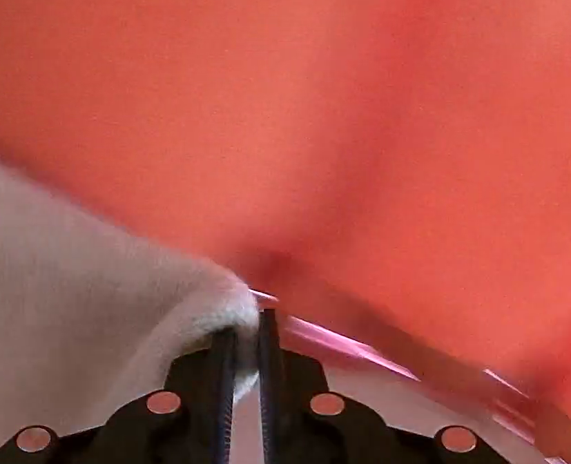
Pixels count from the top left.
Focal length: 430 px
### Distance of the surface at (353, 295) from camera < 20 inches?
Yes.

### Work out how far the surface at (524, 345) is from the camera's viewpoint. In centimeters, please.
35.4

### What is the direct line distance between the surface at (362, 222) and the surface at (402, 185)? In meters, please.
0.039

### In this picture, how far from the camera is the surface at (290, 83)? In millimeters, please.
232

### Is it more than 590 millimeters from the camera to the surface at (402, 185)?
No.

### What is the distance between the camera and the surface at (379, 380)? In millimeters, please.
364

